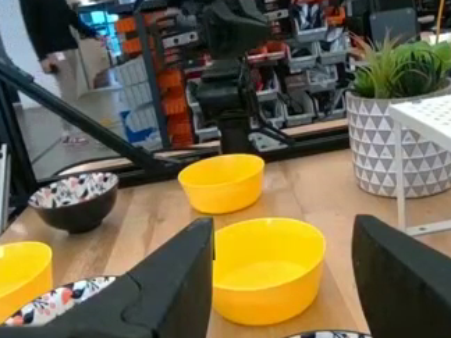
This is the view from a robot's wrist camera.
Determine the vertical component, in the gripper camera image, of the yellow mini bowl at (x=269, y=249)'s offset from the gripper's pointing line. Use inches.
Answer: Nudge it 7.3 inches down.
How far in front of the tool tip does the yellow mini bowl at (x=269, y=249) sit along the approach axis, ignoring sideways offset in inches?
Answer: 11.4 inches from the fingertips.
